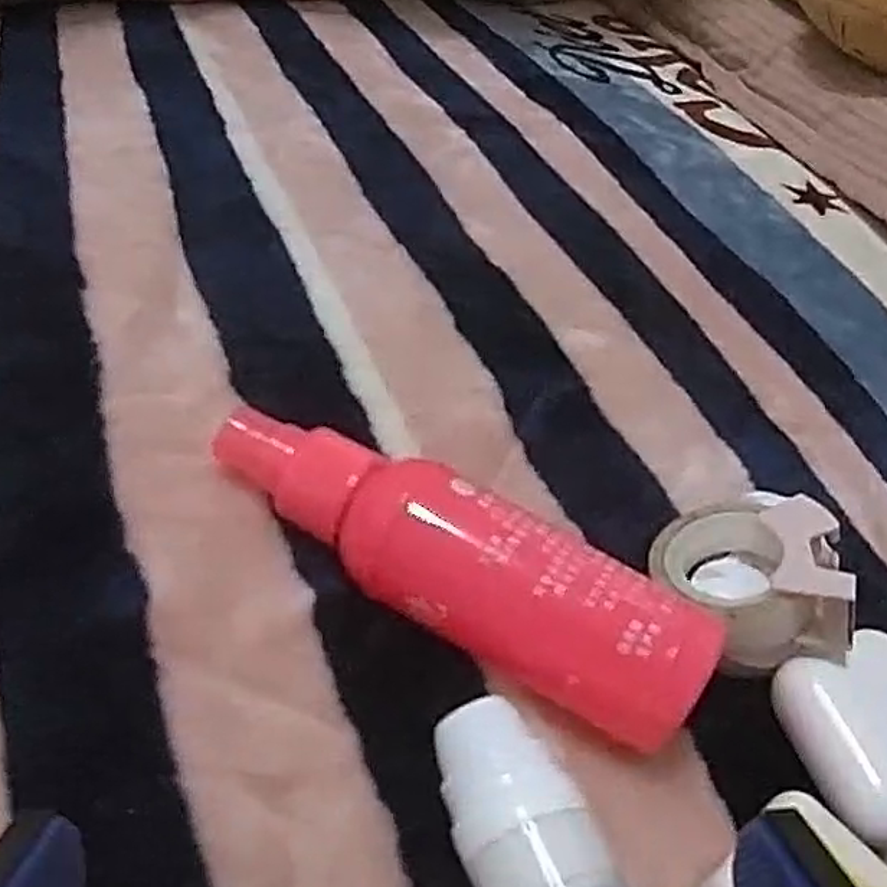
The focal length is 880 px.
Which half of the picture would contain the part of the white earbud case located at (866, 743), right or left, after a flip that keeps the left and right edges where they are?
Right.

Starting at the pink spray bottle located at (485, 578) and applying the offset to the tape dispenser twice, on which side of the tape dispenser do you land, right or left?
Right.

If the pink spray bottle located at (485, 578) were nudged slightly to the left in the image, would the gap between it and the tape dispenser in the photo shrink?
No.

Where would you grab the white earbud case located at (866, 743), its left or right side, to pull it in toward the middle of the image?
Left.

